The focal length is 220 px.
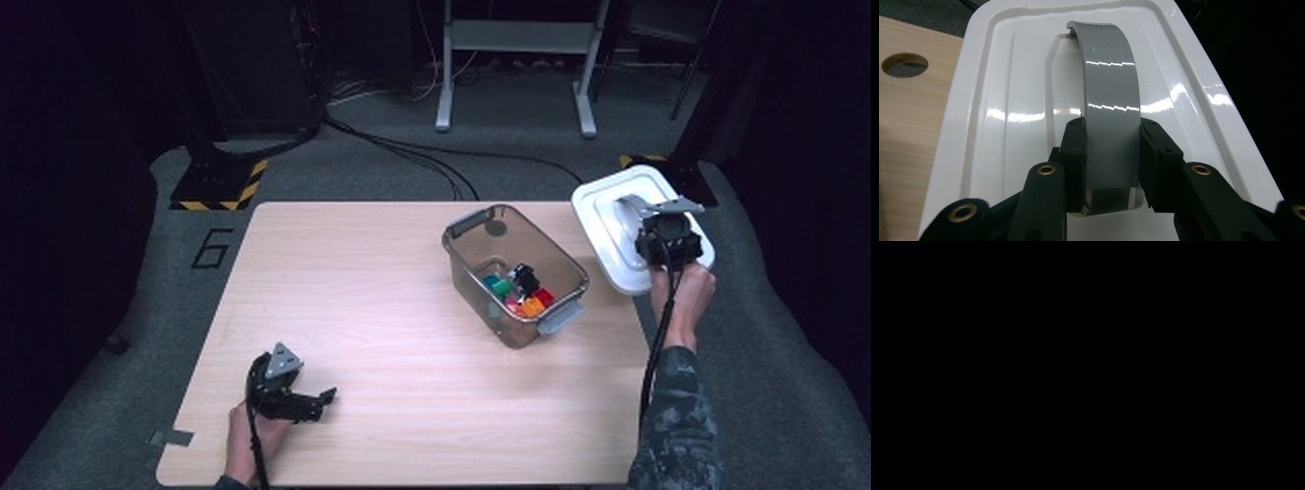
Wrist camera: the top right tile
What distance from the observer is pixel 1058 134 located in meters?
0.159

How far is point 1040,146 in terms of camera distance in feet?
0.497

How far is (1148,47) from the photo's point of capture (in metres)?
0.205

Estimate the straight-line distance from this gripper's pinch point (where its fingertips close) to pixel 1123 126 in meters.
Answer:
0.022

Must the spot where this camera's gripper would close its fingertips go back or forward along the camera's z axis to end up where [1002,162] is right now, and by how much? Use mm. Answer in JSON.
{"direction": "forward", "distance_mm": 30}

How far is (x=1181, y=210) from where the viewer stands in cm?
7.1

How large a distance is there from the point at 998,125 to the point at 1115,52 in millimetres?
105

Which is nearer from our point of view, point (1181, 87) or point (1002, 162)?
point (1002, 162)

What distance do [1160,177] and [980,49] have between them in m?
0.185

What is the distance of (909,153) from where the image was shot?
9.12 inches

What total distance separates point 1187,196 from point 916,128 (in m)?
0.295

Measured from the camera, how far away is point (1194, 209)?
59 mm

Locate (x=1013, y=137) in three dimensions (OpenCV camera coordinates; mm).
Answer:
(-57, 12, 159)

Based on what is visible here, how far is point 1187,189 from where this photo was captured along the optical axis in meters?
0.066

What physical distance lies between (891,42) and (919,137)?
0.167 meters

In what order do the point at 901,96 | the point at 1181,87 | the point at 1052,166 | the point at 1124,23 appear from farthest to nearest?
the point at 901,96
the point at 1124,23
the point at 1181,87
the point at 1052,166

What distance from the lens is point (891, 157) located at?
225mm

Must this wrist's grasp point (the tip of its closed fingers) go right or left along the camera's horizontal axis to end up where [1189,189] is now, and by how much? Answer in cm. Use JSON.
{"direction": "right", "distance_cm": 2.0}

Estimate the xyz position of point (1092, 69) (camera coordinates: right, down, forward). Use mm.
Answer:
(0, -22, 97)

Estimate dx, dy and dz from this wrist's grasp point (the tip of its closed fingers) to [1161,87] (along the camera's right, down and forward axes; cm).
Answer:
(5.0, -3.5, 7.1)

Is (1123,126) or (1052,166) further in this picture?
(1123,126)

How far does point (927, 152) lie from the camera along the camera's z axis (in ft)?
0.780

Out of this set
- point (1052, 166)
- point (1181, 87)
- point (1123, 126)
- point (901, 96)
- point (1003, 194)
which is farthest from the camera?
point (901, 96)

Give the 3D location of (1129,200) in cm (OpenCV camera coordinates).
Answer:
(1.7, 3.5, 9.5)

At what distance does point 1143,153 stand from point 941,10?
1.680 metres

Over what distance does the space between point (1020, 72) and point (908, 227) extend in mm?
173

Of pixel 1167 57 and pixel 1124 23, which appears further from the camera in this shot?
pixel 1124 23
